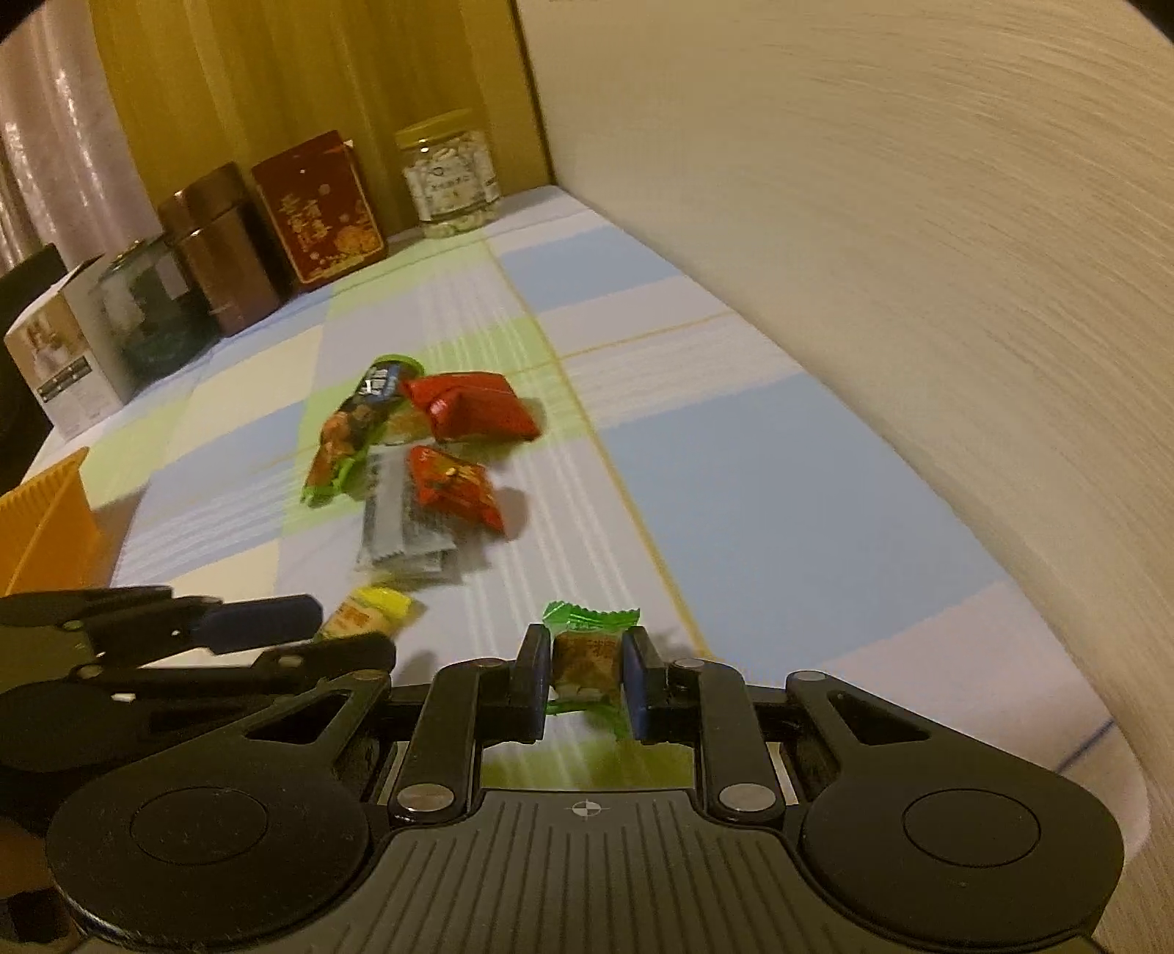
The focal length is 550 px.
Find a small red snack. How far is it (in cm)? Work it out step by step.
Pixel: (450, 485)
Opposite edges: (449, 513), (466, 461)
Apparent size = √((466 − 449)² + (513 − 461)²) = 55 px
Physical size ≈ 2.2 cm
Depth = focal length × physical size ÷ apparent size = 550 × 2.2 ÷ 55 = 22.0 cm
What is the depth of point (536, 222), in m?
0.518
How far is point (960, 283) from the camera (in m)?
0.148
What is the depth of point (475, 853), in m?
0.048
